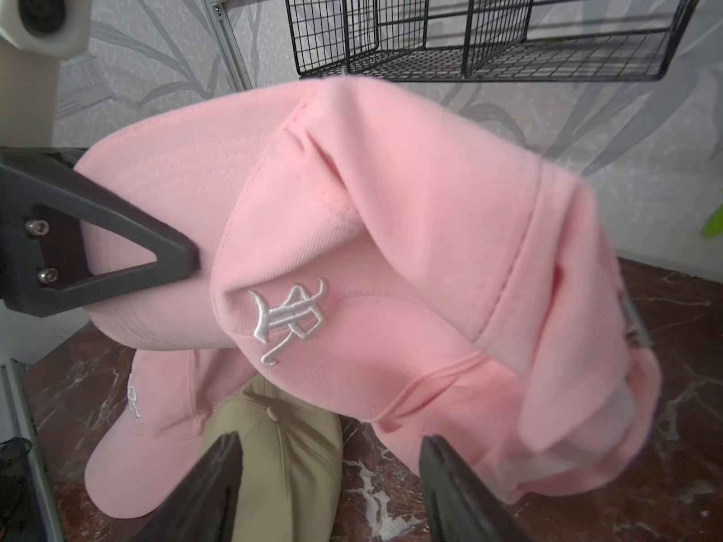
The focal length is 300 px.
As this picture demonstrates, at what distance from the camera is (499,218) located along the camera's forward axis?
0.083m

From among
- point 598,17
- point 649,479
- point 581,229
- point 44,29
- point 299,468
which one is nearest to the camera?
point 581,229

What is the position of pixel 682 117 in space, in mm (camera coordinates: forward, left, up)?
(395, -366, 165)

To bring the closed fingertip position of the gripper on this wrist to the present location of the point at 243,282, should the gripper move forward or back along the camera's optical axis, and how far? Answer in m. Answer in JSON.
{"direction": "forward", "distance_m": 0.029}

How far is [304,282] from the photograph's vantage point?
0.131m

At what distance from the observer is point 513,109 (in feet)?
1.578

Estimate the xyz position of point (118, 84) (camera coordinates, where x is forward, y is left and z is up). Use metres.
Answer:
(0.561, 0.487, 0.349)

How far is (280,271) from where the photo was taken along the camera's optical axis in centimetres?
11.8

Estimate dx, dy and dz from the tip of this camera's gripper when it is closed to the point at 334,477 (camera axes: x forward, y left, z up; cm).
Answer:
(20.0, 1.7, -13.6)

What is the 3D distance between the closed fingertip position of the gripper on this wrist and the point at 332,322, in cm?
5.4

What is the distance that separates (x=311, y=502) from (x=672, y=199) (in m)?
0.557

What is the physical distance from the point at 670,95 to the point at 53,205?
57.2cm

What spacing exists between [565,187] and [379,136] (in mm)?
52

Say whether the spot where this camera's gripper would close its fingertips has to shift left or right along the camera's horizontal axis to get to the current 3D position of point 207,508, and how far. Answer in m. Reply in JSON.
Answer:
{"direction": "left", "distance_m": 0.027}

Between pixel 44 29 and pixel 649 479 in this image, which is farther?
pixel 649 479

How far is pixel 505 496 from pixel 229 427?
0.817ft

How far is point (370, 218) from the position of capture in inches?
3.66

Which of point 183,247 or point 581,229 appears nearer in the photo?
point 581,229

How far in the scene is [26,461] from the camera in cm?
38.9

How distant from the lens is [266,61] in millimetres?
676

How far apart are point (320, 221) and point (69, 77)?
0.722m

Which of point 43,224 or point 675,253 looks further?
point 675,253

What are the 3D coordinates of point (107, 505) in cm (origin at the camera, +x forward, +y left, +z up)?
(33.3, 30.7, -26.5)

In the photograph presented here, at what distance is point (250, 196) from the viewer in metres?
0.117

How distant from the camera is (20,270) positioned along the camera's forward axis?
0.382 ft

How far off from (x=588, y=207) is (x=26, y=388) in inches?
31.69

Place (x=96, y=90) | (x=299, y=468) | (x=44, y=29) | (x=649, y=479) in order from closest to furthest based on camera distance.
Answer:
1. (x=44, y=29)
2. (x=299, y=468)
3. (x=649, y=479)
4. (x=96, y=90)
